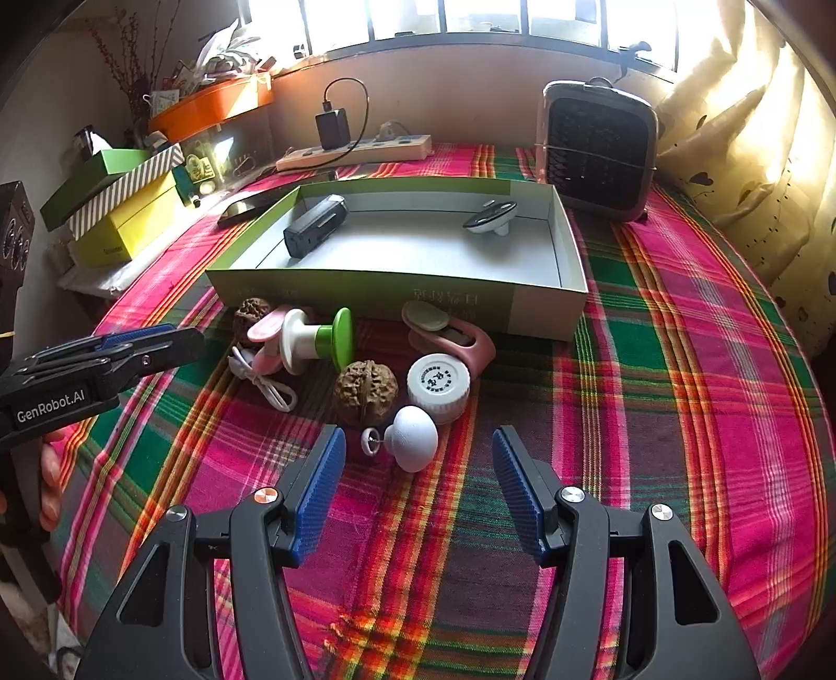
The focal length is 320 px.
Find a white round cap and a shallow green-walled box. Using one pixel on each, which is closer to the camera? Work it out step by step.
White round cap: at (437, 378), depth ≈ 13.4 cm
Shallow green-walled box: at (402, 244), depth ≈ 23.7 cm
Compare the depths: 13.4 < 23.7
Answer: white round cap
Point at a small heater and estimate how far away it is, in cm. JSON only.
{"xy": [596, 133], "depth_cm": 19.9}
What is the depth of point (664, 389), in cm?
13.5
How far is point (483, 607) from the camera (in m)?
0.087
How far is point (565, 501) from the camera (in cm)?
7.1
